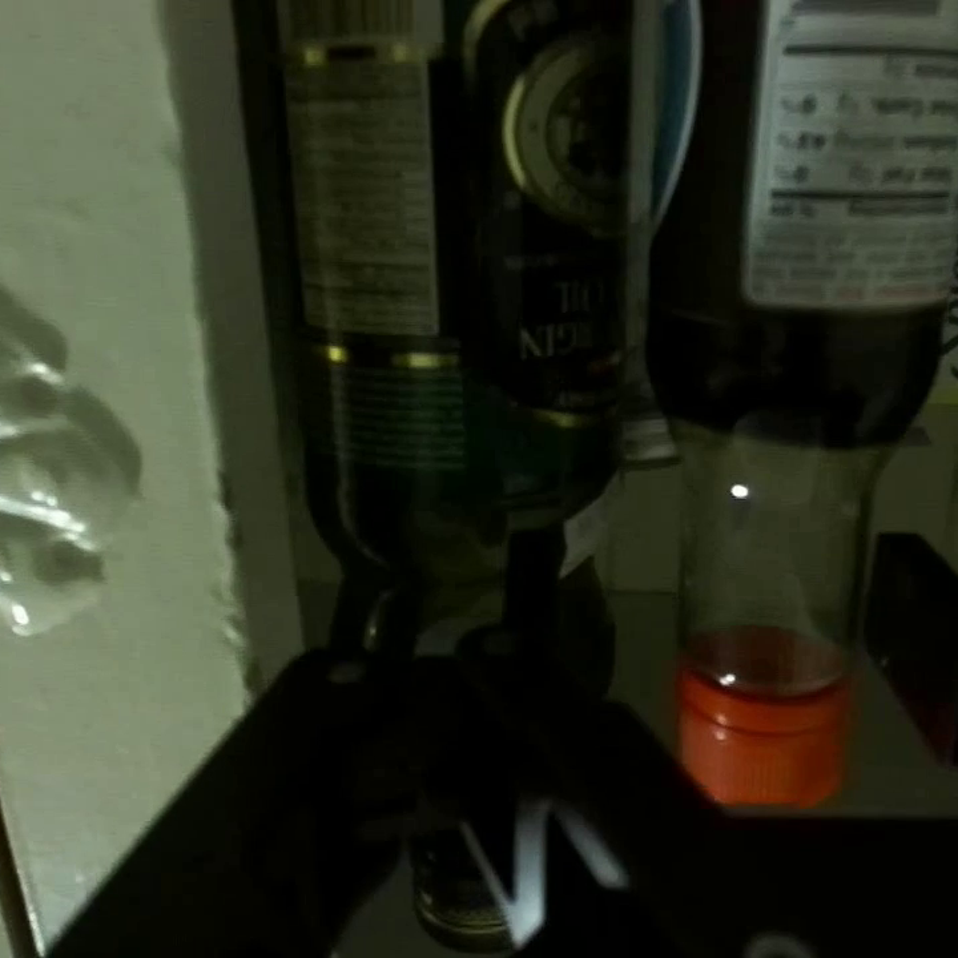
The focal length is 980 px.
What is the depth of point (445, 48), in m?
0.155
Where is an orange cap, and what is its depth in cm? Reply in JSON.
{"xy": [763, 747], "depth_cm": 17.2}
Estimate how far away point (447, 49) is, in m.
0.155
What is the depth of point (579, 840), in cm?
8.6
